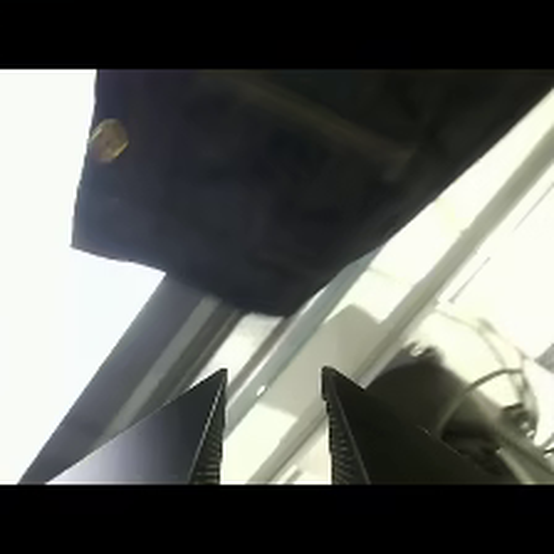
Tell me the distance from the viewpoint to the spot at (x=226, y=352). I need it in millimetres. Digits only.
451
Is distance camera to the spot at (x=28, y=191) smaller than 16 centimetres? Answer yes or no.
No
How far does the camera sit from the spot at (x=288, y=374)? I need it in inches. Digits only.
18.2
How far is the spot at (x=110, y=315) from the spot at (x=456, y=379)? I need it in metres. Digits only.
0.264
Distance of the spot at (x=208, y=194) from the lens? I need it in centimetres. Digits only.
36.7
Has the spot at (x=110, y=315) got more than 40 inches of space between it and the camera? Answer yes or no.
No
